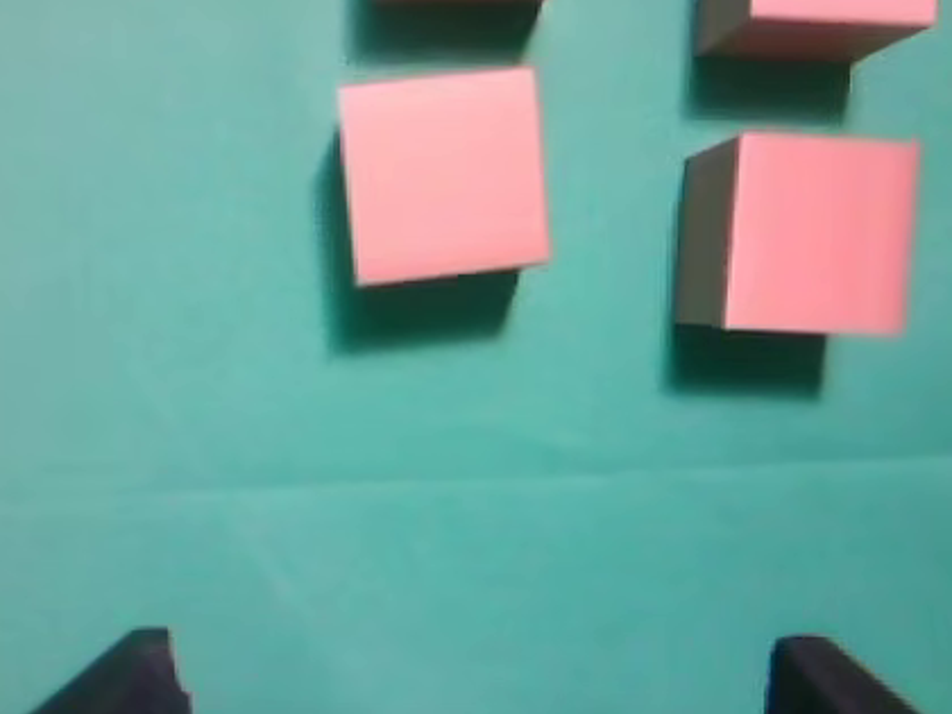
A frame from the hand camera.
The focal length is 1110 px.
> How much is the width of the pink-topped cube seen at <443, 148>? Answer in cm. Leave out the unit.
2.9
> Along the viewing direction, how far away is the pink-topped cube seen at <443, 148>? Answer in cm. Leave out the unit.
16.7
